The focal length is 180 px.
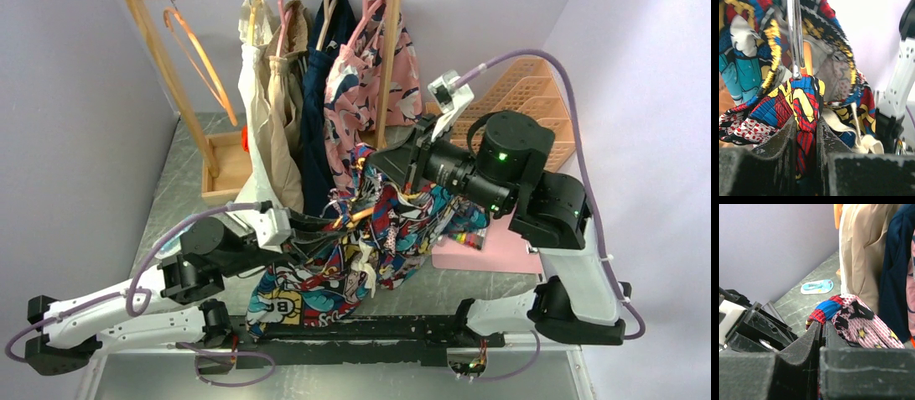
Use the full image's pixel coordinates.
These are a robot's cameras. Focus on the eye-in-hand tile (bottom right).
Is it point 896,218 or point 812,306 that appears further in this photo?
point 812,306

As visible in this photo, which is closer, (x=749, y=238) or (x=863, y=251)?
(x=863, y=251)

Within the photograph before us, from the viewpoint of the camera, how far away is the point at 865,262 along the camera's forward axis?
406 millimetres

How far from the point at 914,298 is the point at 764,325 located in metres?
0.361

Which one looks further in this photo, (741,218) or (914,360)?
(741,218)

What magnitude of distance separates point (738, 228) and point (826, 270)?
0.424 meters

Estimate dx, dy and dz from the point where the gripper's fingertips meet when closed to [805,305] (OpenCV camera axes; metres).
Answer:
(-0.059, -0.004, 0.685)

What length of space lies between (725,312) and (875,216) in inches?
12.28

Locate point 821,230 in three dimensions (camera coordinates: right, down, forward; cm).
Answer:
(2.4, -34.4, 85.3)

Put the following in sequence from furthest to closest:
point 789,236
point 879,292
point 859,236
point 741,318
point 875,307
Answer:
point 789,236 → point 875,307 → point 879,292 → point 859,236 → point 741,318

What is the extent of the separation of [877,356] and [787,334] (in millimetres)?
280

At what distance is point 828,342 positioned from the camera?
0.090 metres

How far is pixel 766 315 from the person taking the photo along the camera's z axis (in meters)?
0.307

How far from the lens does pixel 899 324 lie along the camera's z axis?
52.0cm

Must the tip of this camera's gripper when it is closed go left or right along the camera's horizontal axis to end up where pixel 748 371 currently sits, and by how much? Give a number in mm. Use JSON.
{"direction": "left", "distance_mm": 19}

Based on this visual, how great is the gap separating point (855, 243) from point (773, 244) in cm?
49.5

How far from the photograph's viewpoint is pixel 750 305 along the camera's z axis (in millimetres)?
415

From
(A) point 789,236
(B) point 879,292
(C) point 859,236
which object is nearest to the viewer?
(C) point 859,236

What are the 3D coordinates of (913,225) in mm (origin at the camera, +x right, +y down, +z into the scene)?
(172, -136, 300)

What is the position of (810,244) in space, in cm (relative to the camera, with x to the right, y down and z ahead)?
(-2.9, -27.8, 86.2)

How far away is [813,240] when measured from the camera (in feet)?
2.816

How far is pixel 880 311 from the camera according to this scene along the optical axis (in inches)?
21.40

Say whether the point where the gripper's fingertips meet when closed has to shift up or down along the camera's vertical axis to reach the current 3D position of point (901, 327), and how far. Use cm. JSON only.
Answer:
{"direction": "down", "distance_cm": 6.1}

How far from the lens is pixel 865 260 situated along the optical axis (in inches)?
15.81

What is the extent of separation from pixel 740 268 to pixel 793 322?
31.7cm

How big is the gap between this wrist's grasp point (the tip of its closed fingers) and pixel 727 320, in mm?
163

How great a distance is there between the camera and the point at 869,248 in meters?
0.384
